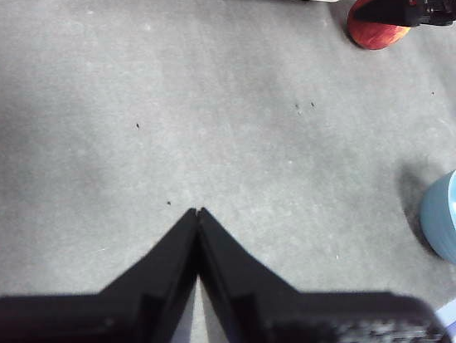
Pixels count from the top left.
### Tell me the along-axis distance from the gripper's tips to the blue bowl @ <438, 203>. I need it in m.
About 0.246 metres along the axis.

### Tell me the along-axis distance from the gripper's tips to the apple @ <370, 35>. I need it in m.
About 0.385 metres along the axis.

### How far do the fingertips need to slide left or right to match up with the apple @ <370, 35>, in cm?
Just about 22.0 centimetres to the right.

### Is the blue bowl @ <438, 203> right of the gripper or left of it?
Pretty sure it's right.

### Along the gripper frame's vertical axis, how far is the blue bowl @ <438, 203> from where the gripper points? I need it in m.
Move the gripper 0.132 metres down.

